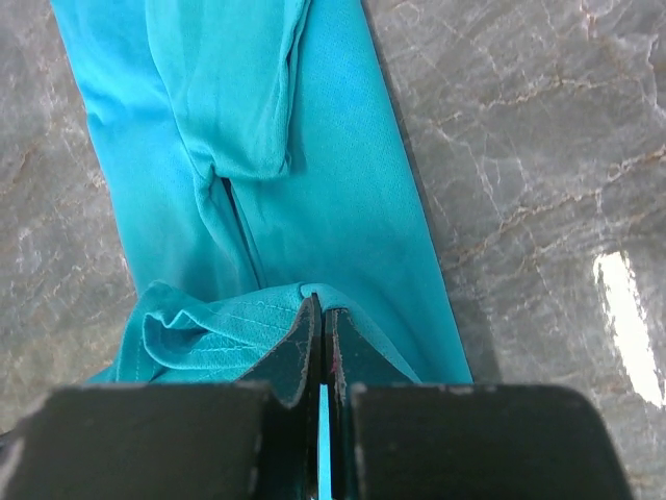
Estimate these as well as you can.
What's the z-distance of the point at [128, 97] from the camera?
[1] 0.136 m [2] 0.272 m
2

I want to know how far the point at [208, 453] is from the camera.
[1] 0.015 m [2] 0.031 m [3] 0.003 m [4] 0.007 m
2

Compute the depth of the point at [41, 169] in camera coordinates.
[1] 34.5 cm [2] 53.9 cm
1

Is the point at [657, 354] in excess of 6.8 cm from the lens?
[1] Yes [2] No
1

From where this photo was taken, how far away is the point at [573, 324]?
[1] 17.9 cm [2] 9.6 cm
1

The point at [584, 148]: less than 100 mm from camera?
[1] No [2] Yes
1

